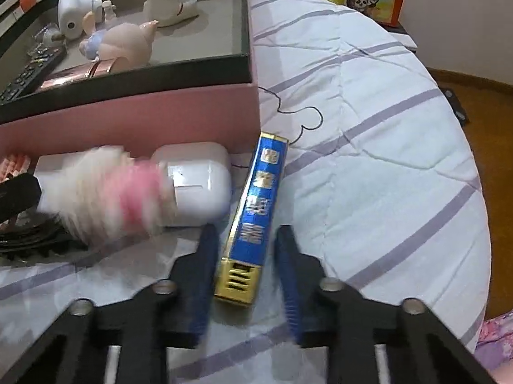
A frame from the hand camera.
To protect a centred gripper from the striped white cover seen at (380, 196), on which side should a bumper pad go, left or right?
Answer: Right.
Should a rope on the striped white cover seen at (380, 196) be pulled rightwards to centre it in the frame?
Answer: No.
